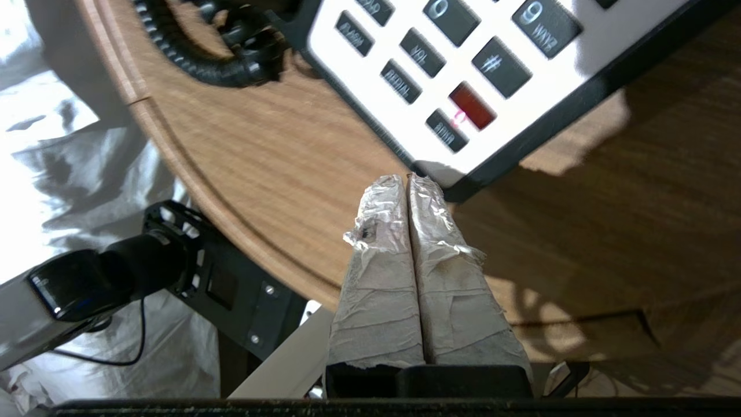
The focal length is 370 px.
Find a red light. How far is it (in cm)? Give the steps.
Position in the image: (479, 114)
Edge pixels: (455, 89), (489, 123)
Size in the image = sqrt((489 - 455)**2 + (123 - 89)**2) = 48 px
Real size ~ 1.4 cm
Distance = focal length * real size / size in the image = 370 * 1.4 / 48 = 10.8 cm
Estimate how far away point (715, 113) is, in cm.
11.0
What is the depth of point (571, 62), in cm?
9.0
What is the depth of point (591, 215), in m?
0.14
